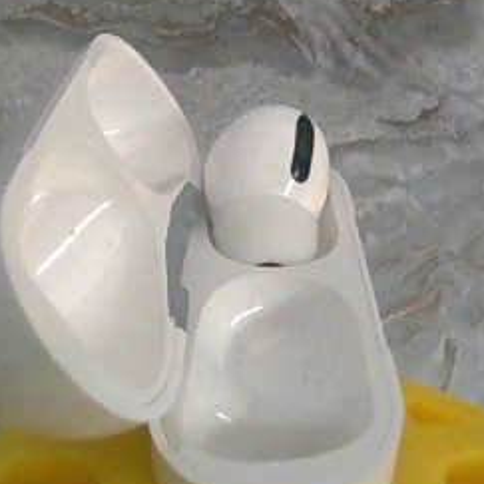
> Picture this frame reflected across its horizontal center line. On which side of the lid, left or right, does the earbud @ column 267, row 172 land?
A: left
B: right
B
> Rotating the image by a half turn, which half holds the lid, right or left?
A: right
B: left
A
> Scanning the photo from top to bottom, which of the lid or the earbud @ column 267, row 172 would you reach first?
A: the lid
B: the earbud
B
